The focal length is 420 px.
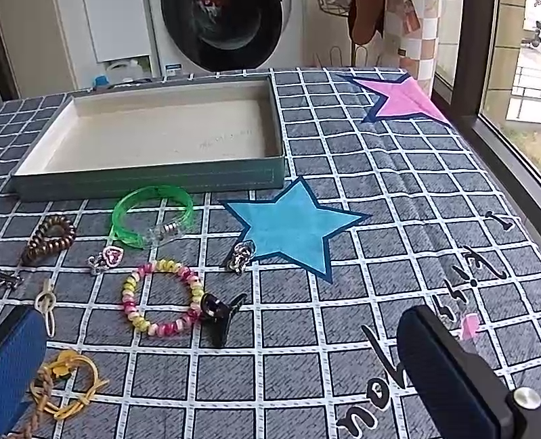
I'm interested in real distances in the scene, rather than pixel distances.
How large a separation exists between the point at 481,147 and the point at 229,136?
1003mm

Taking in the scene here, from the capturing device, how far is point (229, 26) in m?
1.375

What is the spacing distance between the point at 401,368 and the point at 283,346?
3.22 inches

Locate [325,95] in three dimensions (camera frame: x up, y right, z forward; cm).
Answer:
(17.4, 8.0, 56.8)

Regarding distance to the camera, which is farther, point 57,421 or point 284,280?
point 284,280

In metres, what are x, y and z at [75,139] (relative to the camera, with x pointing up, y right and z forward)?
(0.104, -0.255, 0.498)

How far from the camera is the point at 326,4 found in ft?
4.500

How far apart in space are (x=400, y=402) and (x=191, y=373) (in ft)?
0.448

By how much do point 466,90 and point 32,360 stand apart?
1.433 m

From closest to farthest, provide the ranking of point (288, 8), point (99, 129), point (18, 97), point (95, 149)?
1. point (95, 149)
2. point (99, 129)
3. point (18, 97)
4. point (288, 8)

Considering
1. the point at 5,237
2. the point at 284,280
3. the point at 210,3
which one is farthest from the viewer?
the point at 210,3

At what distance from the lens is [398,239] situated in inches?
13.70

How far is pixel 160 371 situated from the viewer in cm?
25.8

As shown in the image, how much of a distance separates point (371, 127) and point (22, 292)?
42.0 centimetres

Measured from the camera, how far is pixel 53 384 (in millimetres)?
245

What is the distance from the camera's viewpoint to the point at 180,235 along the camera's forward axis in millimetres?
358

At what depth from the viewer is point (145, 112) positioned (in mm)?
543

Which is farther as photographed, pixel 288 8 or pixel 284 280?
pixel 288 8

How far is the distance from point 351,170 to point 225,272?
0.589 ft

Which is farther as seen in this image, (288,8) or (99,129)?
(288,8)

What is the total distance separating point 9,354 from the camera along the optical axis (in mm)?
80

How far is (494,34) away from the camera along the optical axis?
1101 millimetres

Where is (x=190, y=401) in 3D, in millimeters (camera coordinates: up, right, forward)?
(-116, -48, 243)
